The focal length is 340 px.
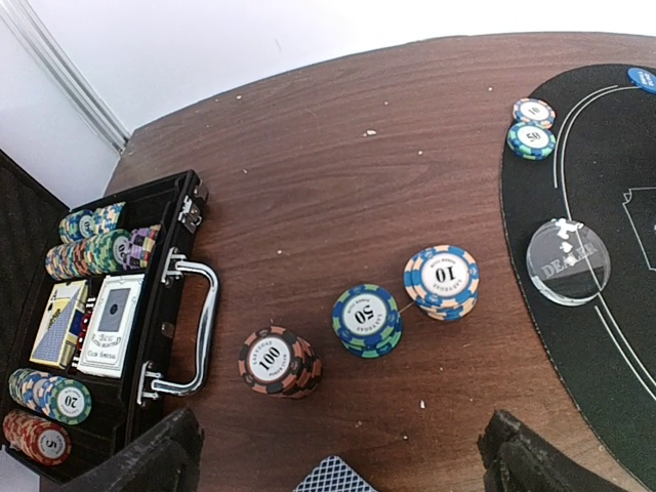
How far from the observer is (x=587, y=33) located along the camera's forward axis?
13.01 inches

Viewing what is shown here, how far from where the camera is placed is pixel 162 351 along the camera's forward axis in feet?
0.76

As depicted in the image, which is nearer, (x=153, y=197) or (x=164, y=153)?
(x=153, y=197)

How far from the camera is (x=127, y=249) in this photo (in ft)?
0.86

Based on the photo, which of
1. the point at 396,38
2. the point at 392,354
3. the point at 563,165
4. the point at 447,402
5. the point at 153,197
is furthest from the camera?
the point at 396,38

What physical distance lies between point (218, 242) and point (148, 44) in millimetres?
329

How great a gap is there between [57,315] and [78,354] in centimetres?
5.8

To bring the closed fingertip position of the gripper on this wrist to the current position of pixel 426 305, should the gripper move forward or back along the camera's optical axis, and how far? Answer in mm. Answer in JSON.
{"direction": "forward", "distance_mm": 100}

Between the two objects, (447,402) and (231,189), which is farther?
(231,189)

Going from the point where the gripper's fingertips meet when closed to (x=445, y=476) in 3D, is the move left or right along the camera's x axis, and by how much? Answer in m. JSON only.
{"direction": "right", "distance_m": 0.059}

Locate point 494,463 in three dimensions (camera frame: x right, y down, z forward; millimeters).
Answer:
(48, 63, 84)

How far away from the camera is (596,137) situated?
0.786ft

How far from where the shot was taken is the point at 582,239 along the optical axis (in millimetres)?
196

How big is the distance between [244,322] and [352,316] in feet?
0.27

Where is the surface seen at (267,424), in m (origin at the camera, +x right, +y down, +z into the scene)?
(-0.045, 0.108, 0.199)

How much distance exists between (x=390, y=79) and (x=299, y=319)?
0.917 ft

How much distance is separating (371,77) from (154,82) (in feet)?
1.05

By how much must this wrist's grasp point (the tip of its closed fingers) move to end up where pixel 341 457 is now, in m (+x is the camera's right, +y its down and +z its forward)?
(0.001, 0.065, 0.085)

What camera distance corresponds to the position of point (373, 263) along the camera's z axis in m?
0.24

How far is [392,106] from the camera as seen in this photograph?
1.055 ft

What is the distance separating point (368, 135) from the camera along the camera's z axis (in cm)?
30.7

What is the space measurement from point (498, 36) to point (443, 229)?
1.067 feet

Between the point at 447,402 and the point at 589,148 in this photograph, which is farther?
the point at 589,148

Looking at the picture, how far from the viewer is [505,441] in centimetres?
8.0

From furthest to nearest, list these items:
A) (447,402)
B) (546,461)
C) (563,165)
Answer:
(563,165), (447,402), (546,461)

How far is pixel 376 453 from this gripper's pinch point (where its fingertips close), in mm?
104

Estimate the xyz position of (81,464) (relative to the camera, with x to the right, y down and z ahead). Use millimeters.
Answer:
(-219, 178, 201)
